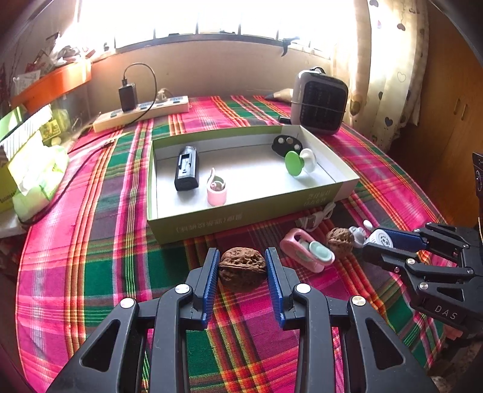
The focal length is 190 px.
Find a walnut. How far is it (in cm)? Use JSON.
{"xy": [242, 268], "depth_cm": 10.0}
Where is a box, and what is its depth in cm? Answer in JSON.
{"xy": [211, 225], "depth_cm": 16.0}
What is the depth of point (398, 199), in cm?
23.7
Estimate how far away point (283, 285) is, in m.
0.080
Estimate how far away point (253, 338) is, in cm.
11.2
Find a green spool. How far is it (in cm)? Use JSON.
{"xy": [297, 161], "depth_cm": 22.2}
